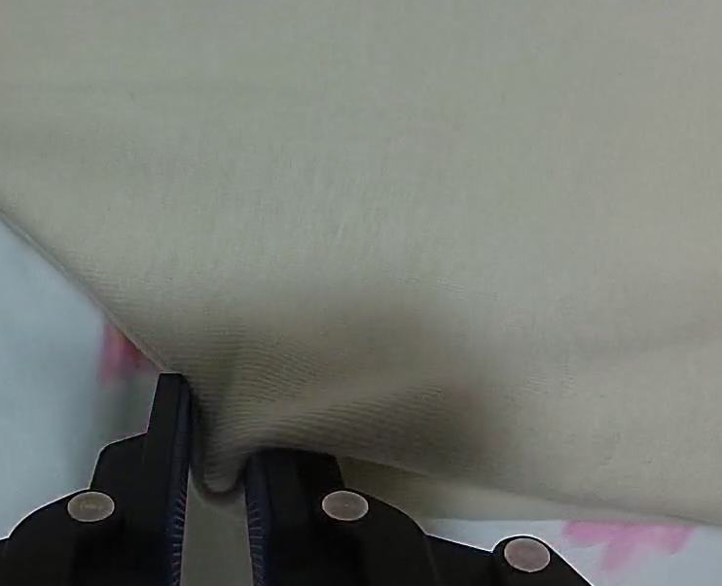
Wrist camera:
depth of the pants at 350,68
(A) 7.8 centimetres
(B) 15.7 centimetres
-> B
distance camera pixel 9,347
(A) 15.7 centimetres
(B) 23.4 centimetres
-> A
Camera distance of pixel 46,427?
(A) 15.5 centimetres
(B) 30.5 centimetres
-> A
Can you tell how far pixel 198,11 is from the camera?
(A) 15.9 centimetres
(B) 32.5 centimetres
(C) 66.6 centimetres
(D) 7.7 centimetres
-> A
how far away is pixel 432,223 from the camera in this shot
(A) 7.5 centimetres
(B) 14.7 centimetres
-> B
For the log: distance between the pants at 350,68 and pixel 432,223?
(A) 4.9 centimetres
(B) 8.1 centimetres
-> A
